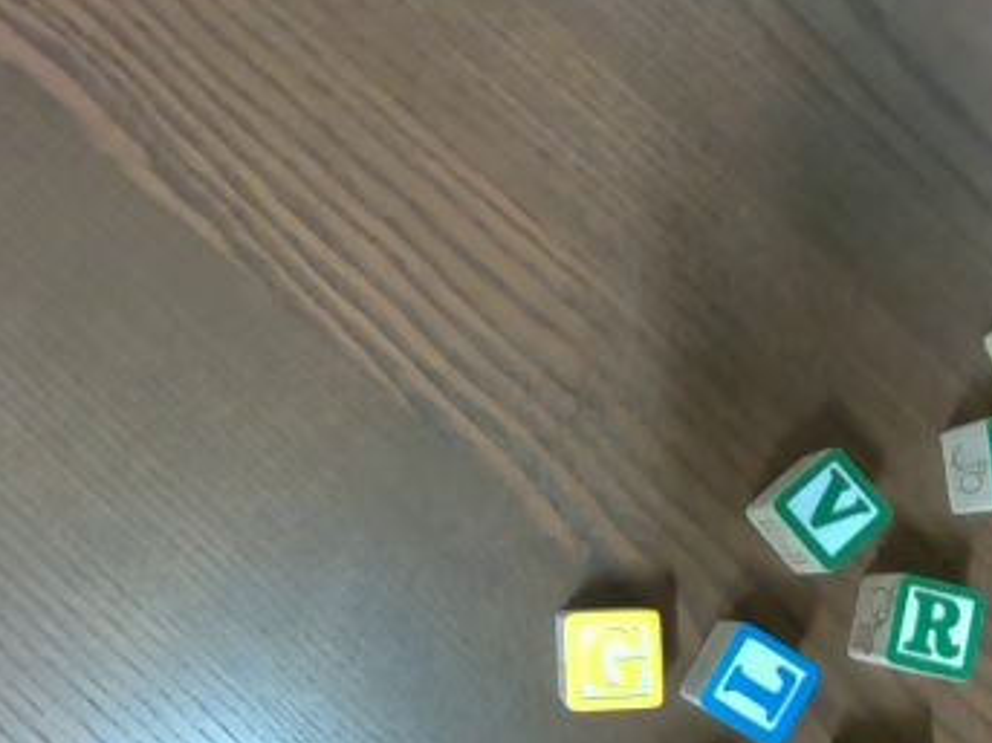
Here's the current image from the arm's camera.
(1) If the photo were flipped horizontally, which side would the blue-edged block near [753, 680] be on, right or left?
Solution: Left.
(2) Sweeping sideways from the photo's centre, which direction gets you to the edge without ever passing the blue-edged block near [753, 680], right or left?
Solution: Left.
